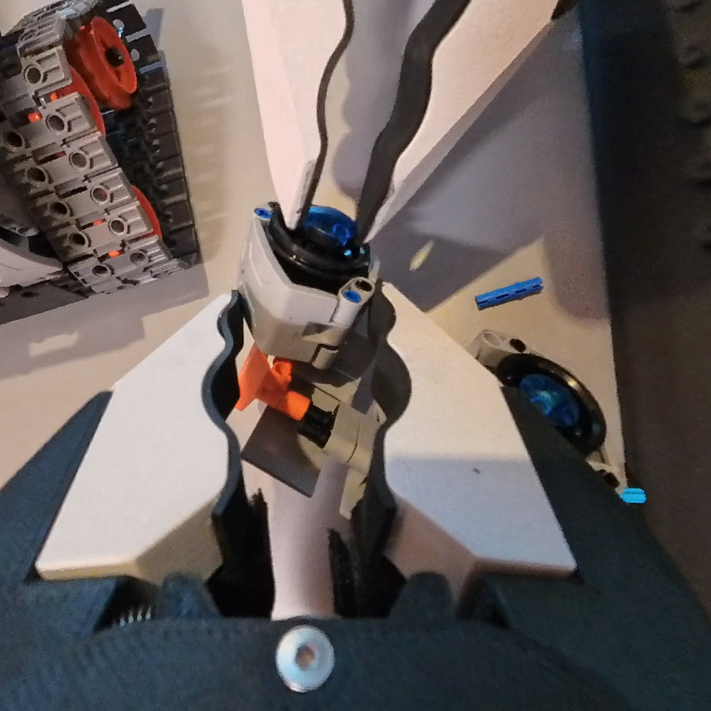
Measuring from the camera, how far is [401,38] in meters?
0.201

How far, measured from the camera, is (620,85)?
6.96 inches

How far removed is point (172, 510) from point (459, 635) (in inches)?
1.63

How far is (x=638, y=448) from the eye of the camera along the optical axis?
16.7 cm

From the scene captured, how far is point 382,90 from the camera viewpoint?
200mm

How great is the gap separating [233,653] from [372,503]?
1.31 inches

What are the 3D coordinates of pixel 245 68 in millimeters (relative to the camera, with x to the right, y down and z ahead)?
(-53, -136, 208)

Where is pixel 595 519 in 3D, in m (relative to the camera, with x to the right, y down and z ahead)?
(0.034, 0.023, 0.073)

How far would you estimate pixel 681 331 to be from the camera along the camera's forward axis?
161mm

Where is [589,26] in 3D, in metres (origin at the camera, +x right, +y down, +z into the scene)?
(0.090, -0.130, 0.188)

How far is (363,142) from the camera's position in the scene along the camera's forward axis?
7.82 inches

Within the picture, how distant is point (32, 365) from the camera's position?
202 mm

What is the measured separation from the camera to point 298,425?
0.446ft

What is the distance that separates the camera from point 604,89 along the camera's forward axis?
181mm
